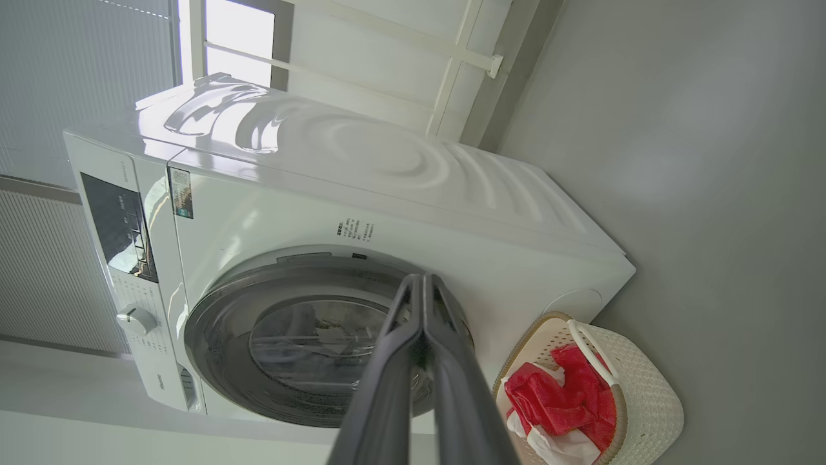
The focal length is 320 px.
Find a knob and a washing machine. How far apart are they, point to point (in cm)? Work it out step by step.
Knob: pixel (136, 320), depth: about 48.8 cm
Washing machine: pixel (399, 188), depth: about 48.2 cm
Difference across the image: about 46.1 cm
Depth difference = 48.8 - 48.2 = 0.6 cm
Total distance = sqrt(difference across the image^2 + depth difference^2) = sqrt(46.1^2 + 0.6^2) = 46.1 cm
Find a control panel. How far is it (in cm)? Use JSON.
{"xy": [122, 227], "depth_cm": 40.9}
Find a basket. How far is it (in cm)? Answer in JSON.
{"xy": [646, 394], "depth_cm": 38.2}
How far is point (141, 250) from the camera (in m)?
0.43
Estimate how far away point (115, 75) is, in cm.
117.3
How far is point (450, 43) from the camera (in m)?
1.05
